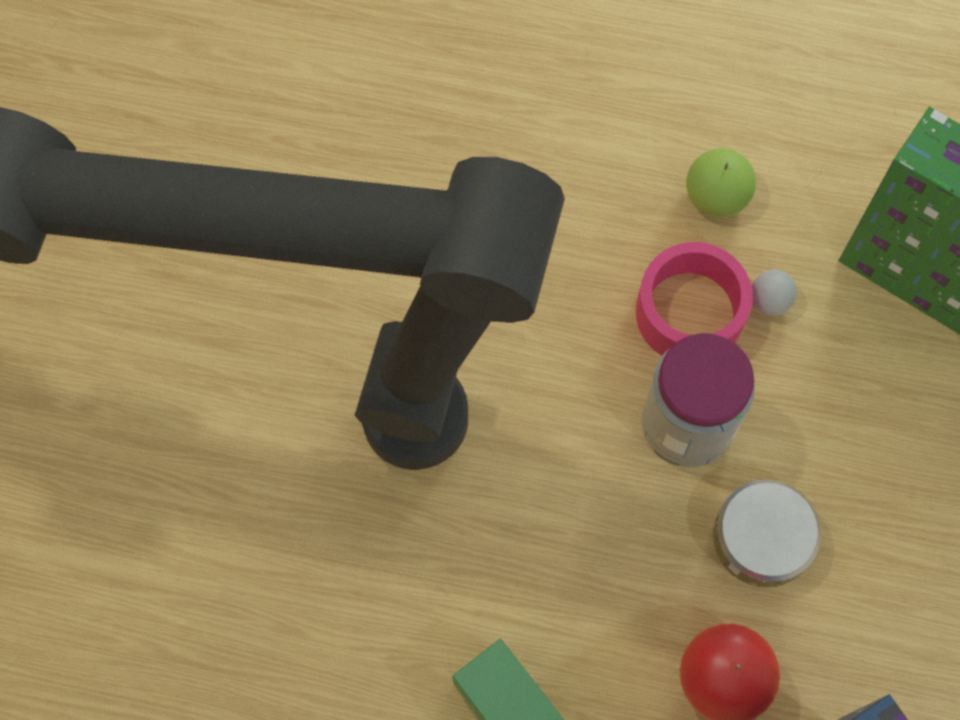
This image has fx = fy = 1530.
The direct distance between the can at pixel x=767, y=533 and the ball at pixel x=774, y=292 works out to 0.21 m.
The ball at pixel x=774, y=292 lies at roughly 1.31 m from the camera.
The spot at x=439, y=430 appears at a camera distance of 1.20 m.
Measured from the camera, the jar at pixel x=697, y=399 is 1.18 m away.
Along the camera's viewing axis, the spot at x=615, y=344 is 1.33 m out.
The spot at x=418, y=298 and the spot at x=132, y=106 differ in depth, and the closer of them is the spot at x=418, y=298.
